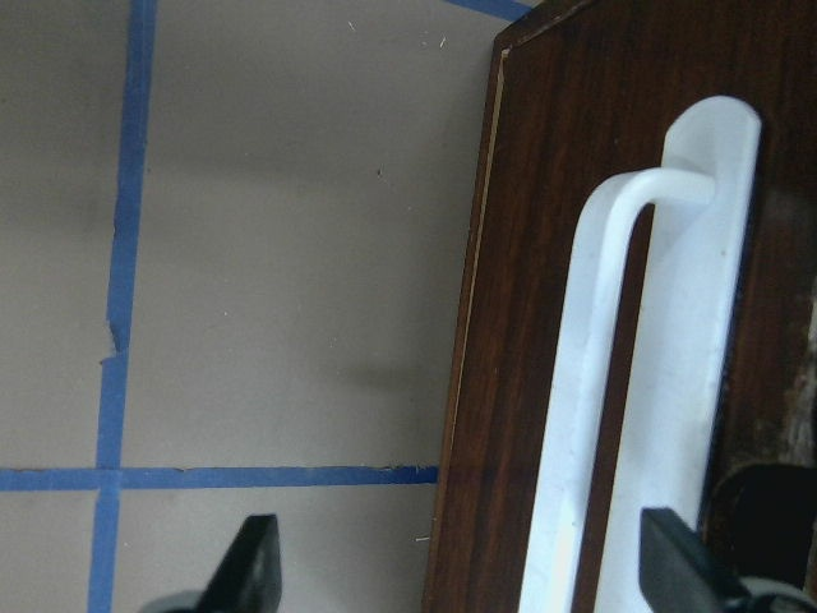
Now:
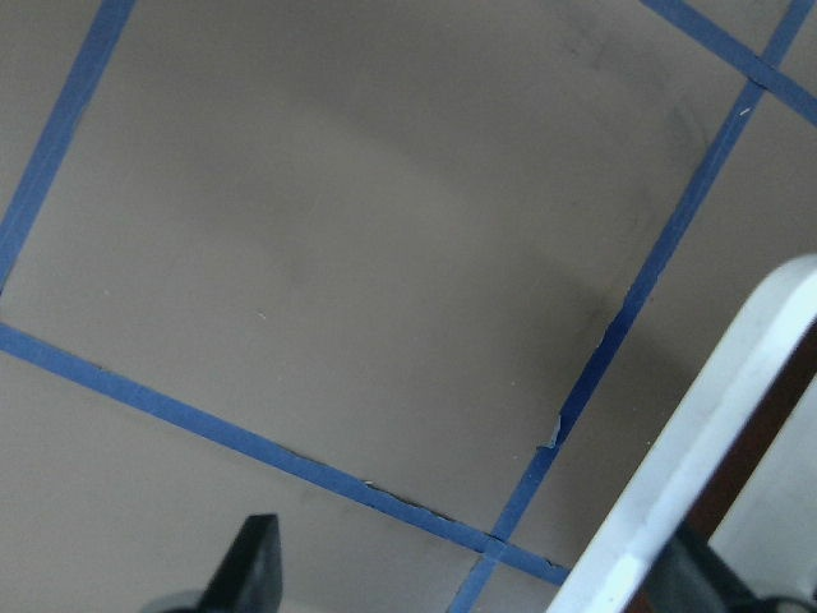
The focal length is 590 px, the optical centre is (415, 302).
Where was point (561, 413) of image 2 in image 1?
[108, 319]
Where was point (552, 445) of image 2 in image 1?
[115, 353]
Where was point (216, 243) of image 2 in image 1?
out of view
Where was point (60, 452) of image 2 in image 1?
out of view
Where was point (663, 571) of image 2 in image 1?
on the gripper
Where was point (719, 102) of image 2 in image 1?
out of view
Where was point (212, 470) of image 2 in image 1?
out of view
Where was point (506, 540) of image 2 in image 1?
[118, 466]
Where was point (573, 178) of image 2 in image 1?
out of view
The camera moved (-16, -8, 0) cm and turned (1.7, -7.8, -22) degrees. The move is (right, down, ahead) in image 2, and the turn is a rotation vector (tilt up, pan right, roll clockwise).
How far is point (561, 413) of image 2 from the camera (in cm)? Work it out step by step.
In image 1: (108, 319)
Lens distortion: small
Corrected for the turn = (108, 319) rotated by (-1.7, 7.8, 22) degrees = (214, 240)
Shift in x = 214 - 561 = -347 px
Pixels from centre = 214 - 415 = -201 px
Depth = (focal length × move right - pixels from centre × move ahead) / shift = (590 × (-16) - (-201) × 0) / (-347) = (-9440 - 0) / (-347) = -9440 / (-347) = 27.2 cm
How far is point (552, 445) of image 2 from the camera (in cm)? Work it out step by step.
In image 1: (115, 353)
Lens distortion: small
Corrected for the turn = (115, 353) rotated by (-1.7, 7.8, 22) degrees = (208, 272)
Shift in x = 208 - 552 = -344 px
Pixels from centre = 208 - 415 = -207 px
Depth = (focal length × move right - pixels from centre × move ahead) / shift = (590 × (-16) - (-207) × 0) / (-344) = (-9440 - 0) / (-344) = -9440 / (-344) = 27.4 cm
